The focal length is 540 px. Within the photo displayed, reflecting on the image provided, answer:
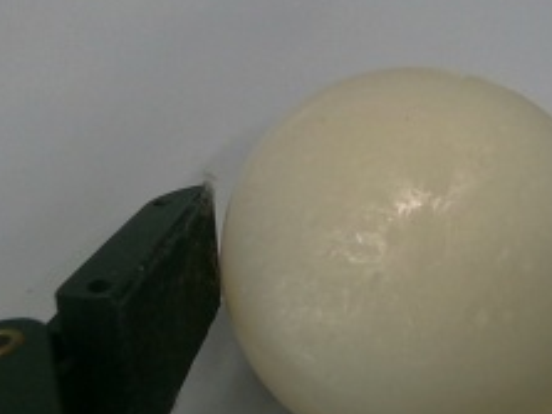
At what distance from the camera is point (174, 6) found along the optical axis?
152 mm

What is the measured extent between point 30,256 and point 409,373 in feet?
0.290

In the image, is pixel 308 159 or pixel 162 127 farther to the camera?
pixel 162 127

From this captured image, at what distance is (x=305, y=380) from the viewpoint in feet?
0.261

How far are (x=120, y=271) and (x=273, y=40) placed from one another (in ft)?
0.299

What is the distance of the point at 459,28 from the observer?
14.0cm

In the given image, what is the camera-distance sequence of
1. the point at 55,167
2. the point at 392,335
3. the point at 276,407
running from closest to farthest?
the point at 392,335, the point at 276,407, the point at 55,167

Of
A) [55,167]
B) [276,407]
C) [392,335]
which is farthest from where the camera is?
[55,167]

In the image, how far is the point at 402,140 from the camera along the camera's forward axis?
74 millimetres

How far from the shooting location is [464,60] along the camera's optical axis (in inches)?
5.33

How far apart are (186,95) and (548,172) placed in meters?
0.094

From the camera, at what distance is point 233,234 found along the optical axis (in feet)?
0.259

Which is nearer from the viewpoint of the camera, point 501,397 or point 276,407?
point 501,397

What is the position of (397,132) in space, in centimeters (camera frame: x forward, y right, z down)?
(7.5, 1.7, -1.1)

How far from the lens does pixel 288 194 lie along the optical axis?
76 mm

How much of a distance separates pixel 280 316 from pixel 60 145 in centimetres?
8.7

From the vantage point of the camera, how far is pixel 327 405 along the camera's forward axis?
8.1cm

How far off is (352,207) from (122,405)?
3.8 cm

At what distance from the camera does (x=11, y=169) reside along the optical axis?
135 millimetres

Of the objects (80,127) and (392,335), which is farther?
(80,127)

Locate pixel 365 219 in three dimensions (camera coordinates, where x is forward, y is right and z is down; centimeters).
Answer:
(7.0, 1.2, 0.2)

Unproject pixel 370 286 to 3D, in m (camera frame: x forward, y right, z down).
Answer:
(0.068, 0.012, 0.010)
